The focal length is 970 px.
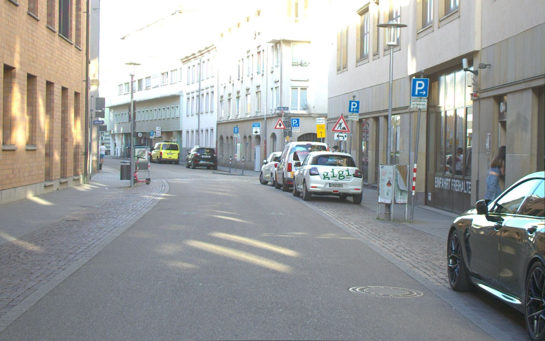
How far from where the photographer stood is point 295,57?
190 feet

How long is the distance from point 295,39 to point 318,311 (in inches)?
1965

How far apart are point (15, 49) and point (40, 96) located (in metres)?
4.21

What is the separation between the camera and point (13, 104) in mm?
25543

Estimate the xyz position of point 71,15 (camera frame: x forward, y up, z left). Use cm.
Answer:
(3447, 534, 706)

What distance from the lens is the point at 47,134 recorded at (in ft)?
94.8

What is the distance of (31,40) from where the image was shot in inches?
1044

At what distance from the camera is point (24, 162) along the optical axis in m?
25.7

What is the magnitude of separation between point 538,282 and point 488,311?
6.68ft

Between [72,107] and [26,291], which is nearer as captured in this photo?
[26,291]

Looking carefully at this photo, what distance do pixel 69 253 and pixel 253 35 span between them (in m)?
55.8

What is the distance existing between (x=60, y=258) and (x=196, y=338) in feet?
18.9

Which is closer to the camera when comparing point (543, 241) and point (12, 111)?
point (543, 241)

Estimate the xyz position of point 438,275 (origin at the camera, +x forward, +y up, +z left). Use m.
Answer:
(11.81, -1.31, -2.04)

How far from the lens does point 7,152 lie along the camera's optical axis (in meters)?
23.8

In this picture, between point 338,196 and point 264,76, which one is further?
point 264,76

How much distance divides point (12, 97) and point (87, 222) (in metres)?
6.47

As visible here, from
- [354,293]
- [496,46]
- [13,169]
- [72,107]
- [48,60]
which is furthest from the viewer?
[72,107]

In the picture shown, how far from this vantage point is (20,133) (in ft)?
84.3

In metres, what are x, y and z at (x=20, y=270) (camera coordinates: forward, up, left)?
(11.63, -1.23, 2.99)

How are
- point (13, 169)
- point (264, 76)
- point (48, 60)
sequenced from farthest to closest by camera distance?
1. point (264, 76)
2. point (48, 60)
3. point (13, 169)

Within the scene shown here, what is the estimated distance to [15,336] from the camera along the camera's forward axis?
7.73m

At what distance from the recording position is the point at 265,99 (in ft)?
213
